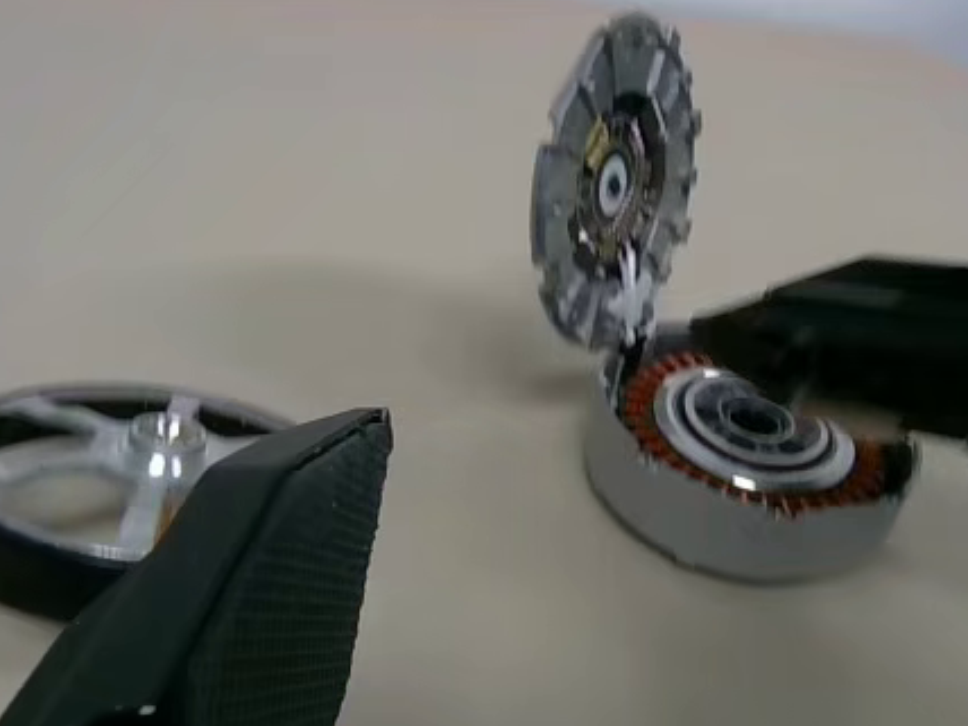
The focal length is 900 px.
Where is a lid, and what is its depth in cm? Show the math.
Position in the image: (614, 179)
Endpoints: (597, 350), (631, 14)
Size in pixels = sqrt((631 - 597)^2 + (350 - 14)^2) = 338 px
Real size: about 8.9 cm
Distance from the camera = focal length * real size / size in pixels = 900 * 8.9 / 338 = 23.7 cm
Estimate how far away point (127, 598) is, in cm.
6.2
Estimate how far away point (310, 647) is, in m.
0.076
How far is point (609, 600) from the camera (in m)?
0.218
